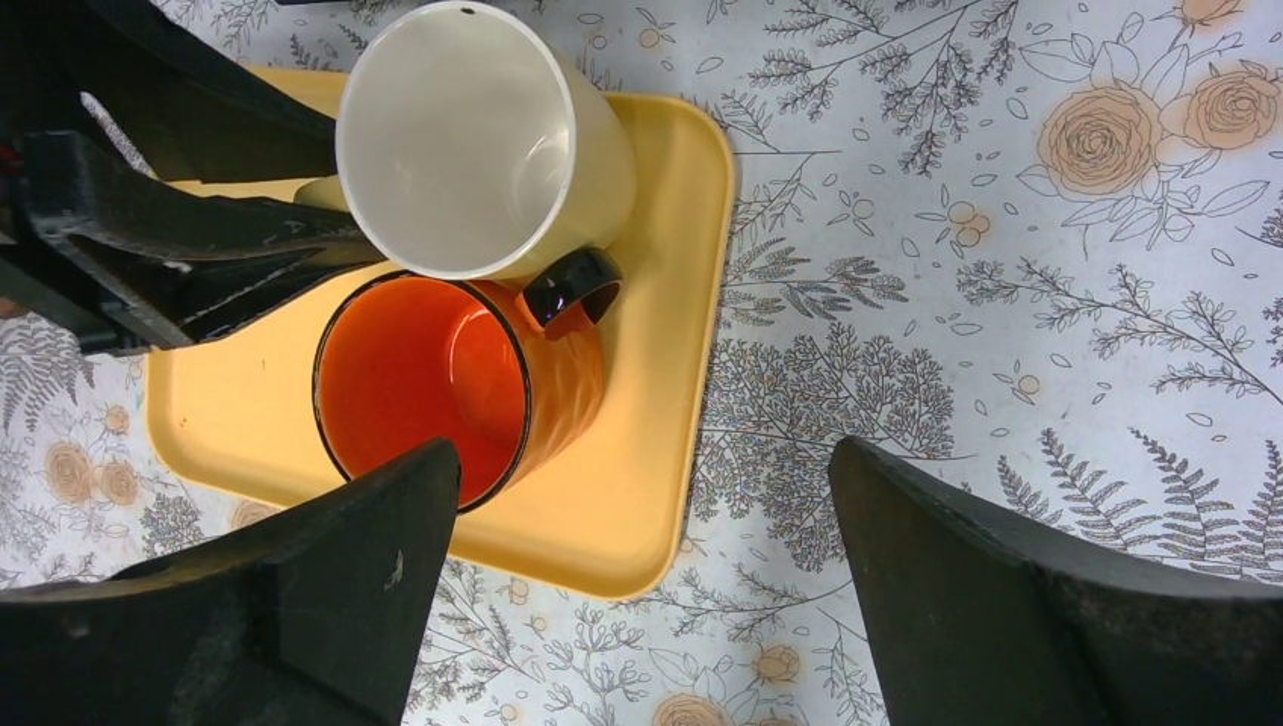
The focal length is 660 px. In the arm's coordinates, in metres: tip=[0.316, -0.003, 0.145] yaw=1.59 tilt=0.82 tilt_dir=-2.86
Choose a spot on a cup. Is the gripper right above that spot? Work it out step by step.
Cup: at (483, 150)
Going straight down, the gripper lands at: (736, 382)
Gap right in the picture ~ -0.091 m
Gap up in the picture ~ 0.095 m
Picture right, in the arm's axes = (cos(yaw), sin(yaw)) = (cos(1.59), sin(1.59)) = (-0.019, 1.000)
Picture up, in the arm's axes = (-sin(yaw), cos(yaw)) = (-1.000, -0.019)
Move = gap right * picture right + gap up * picture up = -0.091 * (-0.019, 1.000) + 0.095 * (-1.000, -0.019) = (-0.093, -0.093) m
Target = tip + move = (0.316, -0.003) + (-0.093, -0.093) = (0.223, -0.096) m
Length of the move = sqrt((-0.093)**2 + (-0.093)**2) = 0.132 m
Lined up (within 0.02 m)? 0.132 >= 0.02, so no
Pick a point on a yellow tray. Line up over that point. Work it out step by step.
Yellow tray: at (581, 530)
Going straight down, the gripper lands at: (736, 382)
Gap right in the picture ~ -0.072 m
Gap up in the picture ~ -0.072 m
Picture right, in the arm's axes = (cos(yaw), sin(yaw)) = (cos(1.59), sin(1.59)) = (-0.019, 1.000)
Picture up, in the arm's axes = (-sin(yaw), cos(yaw)) = (-1.000, -0.019)
Move = gap right * picture right + gap up * picture up = -0.072 * (-0.019, 1.000) + (-0.072) * (-1.000, -0.019) = (0.073, -0.071) m
Target = tip + move = (0.316, -0.003) + (0.073, -0.071) = (0.389, -0.074) m
Length of the move = sqrt(0.073**2 + (-0.071)**2) = 0.102 m
Lined up to begin with (within 0.02 m)? 0.102 >= 0.02, so no
